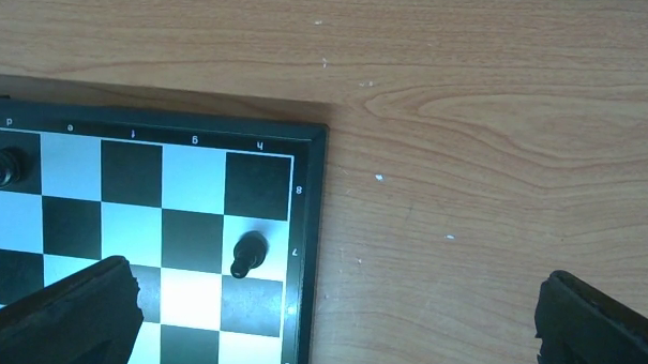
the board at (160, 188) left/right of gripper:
Left.
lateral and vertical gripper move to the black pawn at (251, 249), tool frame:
4.3 cm left; 6.3 cm down.
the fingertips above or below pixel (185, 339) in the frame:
Above.
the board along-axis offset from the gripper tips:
10.2 cm.
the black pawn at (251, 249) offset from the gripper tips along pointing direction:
8.6 cm.
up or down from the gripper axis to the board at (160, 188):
Down.
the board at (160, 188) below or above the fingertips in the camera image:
Above.
